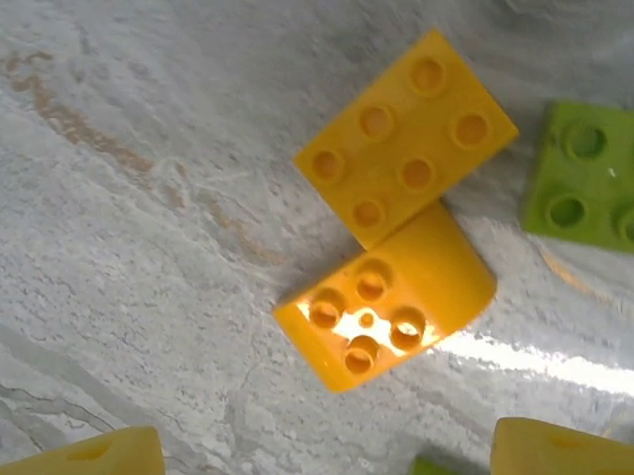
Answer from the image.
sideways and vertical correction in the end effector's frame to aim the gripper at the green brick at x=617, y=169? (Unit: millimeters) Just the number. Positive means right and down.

(+66, -40)

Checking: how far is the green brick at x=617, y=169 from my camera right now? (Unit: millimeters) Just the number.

114

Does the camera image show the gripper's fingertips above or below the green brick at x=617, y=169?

below

